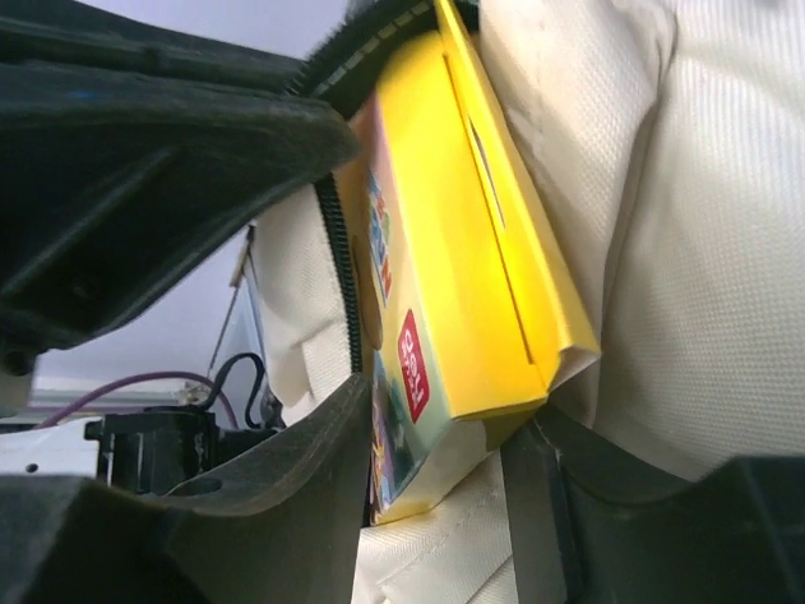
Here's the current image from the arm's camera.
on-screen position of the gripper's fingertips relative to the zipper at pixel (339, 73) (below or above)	below
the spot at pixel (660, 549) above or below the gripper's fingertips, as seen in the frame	below
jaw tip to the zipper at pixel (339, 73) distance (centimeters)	7.7
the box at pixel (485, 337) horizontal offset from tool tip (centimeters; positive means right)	+1.5
